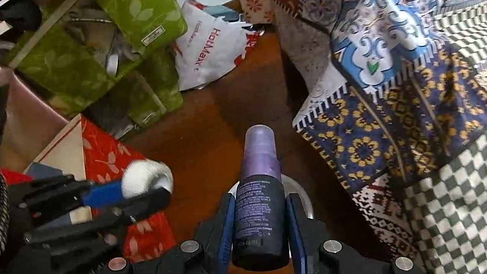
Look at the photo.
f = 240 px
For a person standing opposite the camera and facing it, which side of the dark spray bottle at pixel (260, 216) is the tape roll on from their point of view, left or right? right
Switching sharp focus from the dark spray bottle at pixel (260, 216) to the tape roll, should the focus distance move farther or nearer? farther
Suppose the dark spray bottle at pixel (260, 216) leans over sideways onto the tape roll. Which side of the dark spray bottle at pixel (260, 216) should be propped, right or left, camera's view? left
